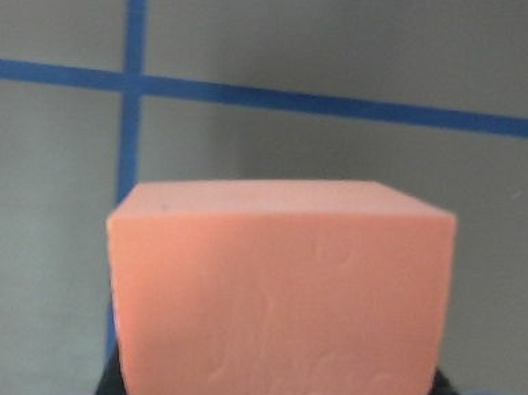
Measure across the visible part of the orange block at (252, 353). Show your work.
Actual size ≈ 5.9 cm
Endpoints: (121, 353), (437, 353)
Size in pixels = 437 - 121 = 316 px
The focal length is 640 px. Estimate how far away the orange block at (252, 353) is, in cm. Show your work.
Distance from the camera = focal length · actual size / size in pixels = 640 · 5.9 / 316 = 11.9 cm
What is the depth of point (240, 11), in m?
0.310
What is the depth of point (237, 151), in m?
0.323
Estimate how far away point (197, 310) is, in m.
0.117
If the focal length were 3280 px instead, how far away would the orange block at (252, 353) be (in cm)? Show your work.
Distance from the camera = focal length · actual size / size in pixels = 3280 · 5.9 / 316 = 61.2 cm
